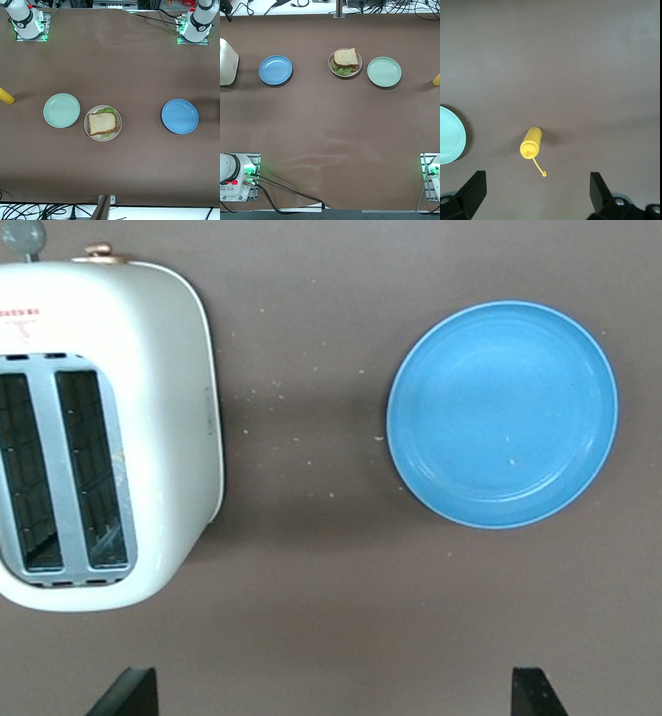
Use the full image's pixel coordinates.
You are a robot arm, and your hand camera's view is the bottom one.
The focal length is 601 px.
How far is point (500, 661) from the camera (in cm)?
60.3
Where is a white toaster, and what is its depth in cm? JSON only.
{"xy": [76, 440], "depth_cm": 37.5}
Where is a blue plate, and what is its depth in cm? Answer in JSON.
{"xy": [503, 412], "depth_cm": 52.9}
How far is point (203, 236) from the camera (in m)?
0.482
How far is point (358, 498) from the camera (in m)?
0.550
